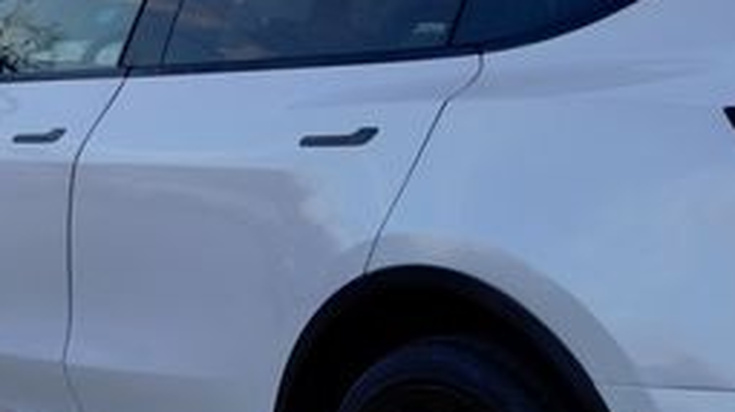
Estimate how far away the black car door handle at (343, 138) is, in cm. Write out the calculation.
Edge pixels: (299, 146), (378, 133)
Real size ≈ 14.0 cm
Size in the image = sqrt((378 - 299)^2 + (146 - 133)^2) = 80 px
Focal length ≈ 1490 px
Distance = focal length * real size / size in the image = 1490 * 14.0 / 80 = 260.8 cm
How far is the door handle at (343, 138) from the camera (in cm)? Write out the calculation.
Edge pixels: (298, 146), (379, 133)
Real size ≈ 14.2 cm
Size in the image = sqrt((379 - 298)^2 + (146 - 133)^2) = 82 px
Distance = focal length * real size / size in the image = 1490 * 14.2 / 82 = 258.0 cm
